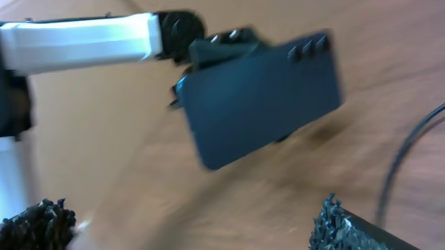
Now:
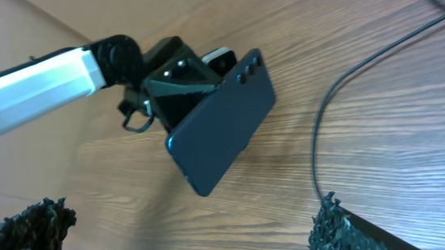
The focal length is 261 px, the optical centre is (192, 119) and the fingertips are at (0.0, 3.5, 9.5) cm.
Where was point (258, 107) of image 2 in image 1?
[313, 101]
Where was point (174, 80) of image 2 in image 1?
[220, 44]
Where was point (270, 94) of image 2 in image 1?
[334, 92]
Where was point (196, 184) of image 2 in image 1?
[203, 146]
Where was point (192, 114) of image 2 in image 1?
[218, 65]
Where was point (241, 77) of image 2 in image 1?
[296, 52]
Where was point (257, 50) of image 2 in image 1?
[328, 32]
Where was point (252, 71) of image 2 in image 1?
[313, 53]
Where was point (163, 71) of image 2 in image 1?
[214, 35]
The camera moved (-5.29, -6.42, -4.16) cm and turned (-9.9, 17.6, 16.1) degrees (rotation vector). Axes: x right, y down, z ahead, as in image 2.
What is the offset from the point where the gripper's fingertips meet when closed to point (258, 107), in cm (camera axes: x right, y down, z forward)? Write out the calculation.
Same point in image 1: (313, 101)
Lens distortion: small
Corrected for the turn = (313, 101) rotated by (9.9, -17.6, -16.1) degrees = (213, 38)
Shift in y = 38 - 107 = -69 px
Pixels from centre = 38 - 119 = -81 px
Depth = (focal length × move down - pixels from centre × move ahead) / shift = (261 × (-6.42) - (-81) × (-4.16)) / (-69) = (-1675.62 - 336.96) / (-69) = -2012.58 / (-69) = 29.2 cm
Right of the camera = (x - centre x) × depth / focal length = (258 - 192) × 29.2 / 261 = 7.4 cm
Down from the camera = (y - centre y) × depth / focal length = (107 - 119) × 29.2 / 261 = -1.3 cm
Offset = (right, down, depth) - fingertips = (7.4, -1.3, 29.2) - (0.0, 3.5, 9.5) = (7.4, -4.8, 19.7) cm
Between the fingers? no
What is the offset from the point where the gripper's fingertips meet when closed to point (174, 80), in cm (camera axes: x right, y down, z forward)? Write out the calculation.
Same point in image 1: (220, 44)
Lens distortion: small
Corrected for the turn = (220, 44) rotated by (9.9, -17.6, -16.1) degrees = (108, -4)
Shift in y = -4 - 80 = -84 px
Pixels from centre = -4 - 119 = -123 px
Depth = (focal length × move down - pixels from centre × move ahead) / shift = (261 × (-6.42) - (-123) × (-4.16)) / (-84) = (-1675.62 - 511.68) / (-84) = -2187.3 / (-84) = 26.0 cm
Right of the camera = (x - centre x) × depth / focal length = (174 - 192) × 26.0 / 261 = -1.8 cm
Down from the camera = (y - centre y) × depth / focal length = (80 - 119) × 26.0 / 261 = -3.9 cm
Offset = (right, down, depth) - fingertips = (-1.8, -3.9, 26.0) - (0.0, 3.5, 9.5) = (-1.8, -7.4, 16.5) cm
Between the fingers? no
